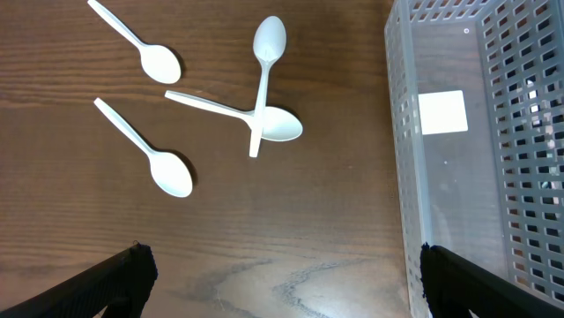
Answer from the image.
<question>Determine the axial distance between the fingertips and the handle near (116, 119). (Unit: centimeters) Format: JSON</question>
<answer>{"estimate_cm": 25.1}</answer>
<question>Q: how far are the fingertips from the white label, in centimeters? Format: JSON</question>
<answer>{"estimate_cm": 29.4}</answer>
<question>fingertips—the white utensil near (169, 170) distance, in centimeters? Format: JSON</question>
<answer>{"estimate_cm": 25.8}</answer>
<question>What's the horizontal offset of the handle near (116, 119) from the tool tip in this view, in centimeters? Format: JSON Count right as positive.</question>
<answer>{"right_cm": -19.8}</answer>
